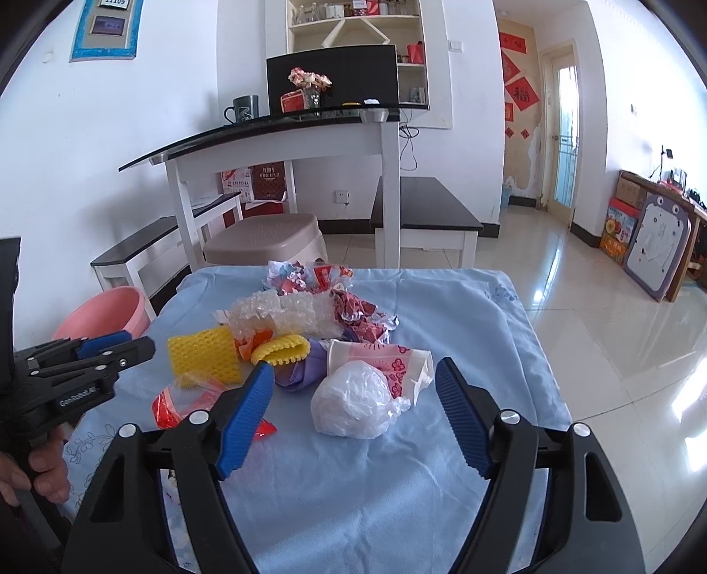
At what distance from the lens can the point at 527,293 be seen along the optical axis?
1244 millimetres

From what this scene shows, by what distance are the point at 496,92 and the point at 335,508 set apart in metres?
2.075

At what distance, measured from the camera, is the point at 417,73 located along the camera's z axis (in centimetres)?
132.8

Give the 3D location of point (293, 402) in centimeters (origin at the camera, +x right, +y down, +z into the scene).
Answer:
(-5.6, 10.2, 23.1)

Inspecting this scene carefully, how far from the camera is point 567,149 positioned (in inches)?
77.98

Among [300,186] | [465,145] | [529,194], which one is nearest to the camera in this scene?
[465,145]

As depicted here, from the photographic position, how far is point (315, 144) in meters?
0.557

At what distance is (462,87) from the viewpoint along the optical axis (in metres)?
1.287

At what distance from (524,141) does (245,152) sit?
3.106 meters

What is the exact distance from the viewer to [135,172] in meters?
0.921

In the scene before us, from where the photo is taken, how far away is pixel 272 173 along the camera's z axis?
159.0 centimetres

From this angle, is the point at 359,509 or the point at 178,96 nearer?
the point at 359,509

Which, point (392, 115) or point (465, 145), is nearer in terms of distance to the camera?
point (392, 115)

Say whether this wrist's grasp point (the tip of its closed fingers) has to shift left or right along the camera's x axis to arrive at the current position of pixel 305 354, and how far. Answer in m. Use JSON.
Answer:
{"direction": "left", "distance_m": 0.042}

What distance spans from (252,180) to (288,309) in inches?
66.87

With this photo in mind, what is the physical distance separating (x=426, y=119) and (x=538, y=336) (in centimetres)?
141.0

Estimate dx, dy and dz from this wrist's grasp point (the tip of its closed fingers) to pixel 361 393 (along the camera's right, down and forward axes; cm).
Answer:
(0.4, 3.5, 5.2)

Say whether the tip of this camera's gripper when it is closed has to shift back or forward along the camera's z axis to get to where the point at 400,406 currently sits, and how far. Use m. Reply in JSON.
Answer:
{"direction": "forward", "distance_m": 0.068}

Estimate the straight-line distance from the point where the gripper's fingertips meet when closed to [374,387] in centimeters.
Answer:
6.5

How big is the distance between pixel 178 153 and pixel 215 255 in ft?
1.040

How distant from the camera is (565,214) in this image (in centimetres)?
218.6

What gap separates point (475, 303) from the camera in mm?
316

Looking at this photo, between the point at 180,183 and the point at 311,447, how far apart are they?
30.41 inches

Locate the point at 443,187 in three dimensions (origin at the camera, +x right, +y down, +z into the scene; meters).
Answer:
(0.413, -0.483, 1.156)

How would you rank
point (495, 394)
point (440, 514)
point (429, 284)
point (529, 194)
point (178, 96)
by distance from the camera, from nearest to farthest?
1. point (440, 514)
2. point (495, 394)
3. point (429, 284)
4. point (178, 96)
5. point (529, 194)

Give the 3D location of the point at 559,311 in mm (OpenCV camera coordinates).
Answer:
(1038, 103, 1094)

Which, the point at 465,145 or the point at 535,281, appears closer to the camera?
the point at 535,281
